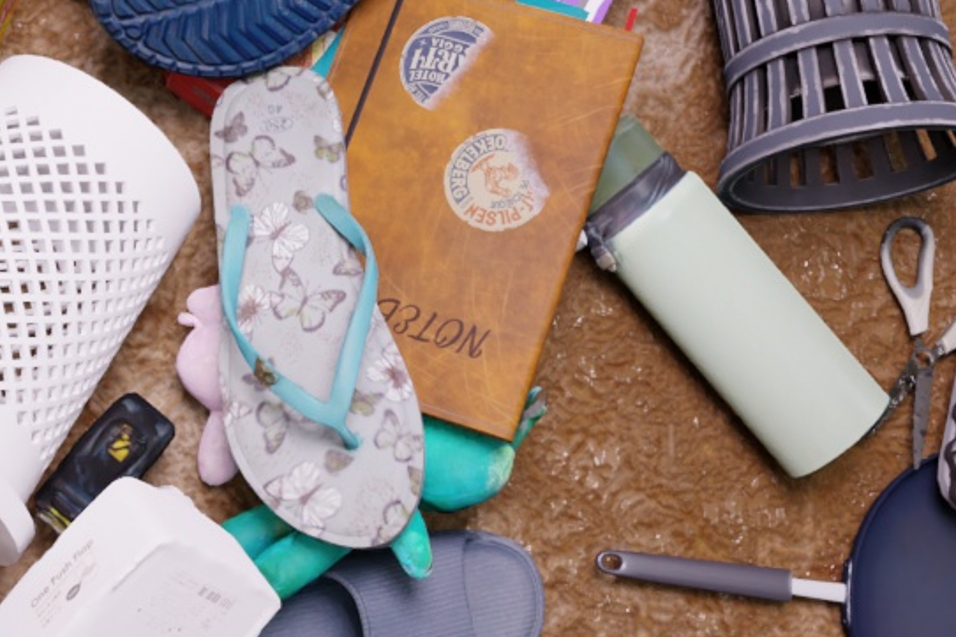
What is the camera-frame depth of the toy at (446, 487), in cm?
85.7
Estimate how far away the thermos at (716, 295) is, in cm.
96.1
